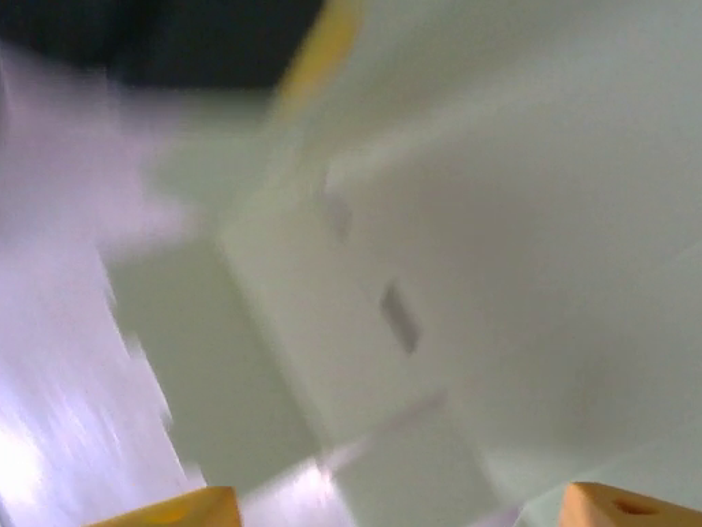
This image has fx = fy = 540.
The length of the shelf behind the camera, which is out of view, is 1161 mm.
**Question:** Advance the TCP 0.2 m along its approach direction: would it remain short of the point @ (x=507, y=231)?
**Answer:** No

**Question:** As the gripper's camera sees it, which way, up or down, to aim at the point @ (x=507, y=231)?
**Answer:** Move up in the image.

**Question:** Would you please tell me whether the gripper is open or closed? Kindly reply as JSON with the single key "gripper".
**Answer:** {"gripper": "open"}

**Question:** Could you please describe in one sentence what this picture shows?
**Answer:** A blurry close-up shows a large pale, off-white object with small dark slot-like marks and greenish-grey flat pieces beside it, above a shiny light surface, with two orange gripper fingertips at the bottom edge.

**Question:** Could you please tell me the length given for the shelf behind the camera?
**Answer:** 1161 mm

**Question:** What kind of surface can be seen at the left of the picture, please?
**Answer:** A shiny, pale lilac-white surface

